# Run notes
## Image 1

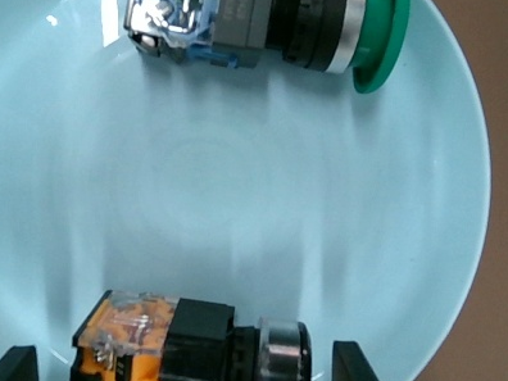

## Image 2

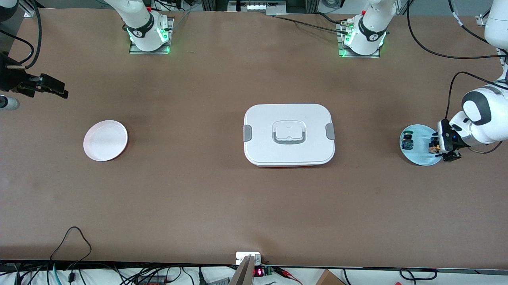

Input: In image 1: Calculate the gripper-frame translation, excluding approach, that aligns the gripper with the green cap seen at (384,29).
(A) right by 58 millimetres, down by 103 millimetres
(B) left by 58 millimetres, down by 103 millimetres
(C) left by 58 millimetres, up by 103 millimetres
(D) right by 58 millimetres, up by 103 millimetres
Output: D
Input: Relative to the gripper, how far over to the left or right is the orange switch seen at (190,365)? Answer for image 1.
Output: right by 2 millimetres
